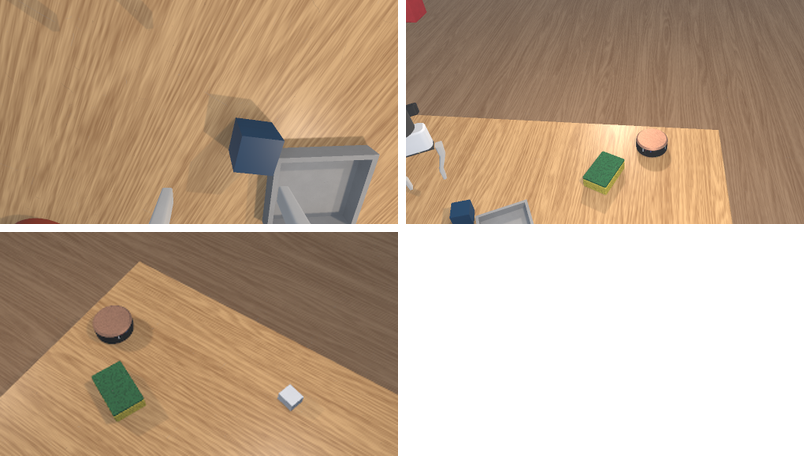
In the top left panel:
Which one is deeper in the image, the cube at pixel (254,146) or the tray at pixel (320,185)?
The tray.
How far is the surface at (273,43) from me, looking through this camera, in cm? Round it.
Roughly 22 cm.
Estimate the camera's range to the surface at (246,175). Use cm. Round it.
Roughly 28 cm.
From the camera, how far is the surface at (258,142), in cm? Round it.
Roughly 22 cm.
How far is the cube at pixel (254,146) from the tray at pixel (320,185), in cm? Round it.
Roughly 14 cm.
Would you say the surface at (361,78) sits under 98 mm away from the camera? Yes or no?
No.
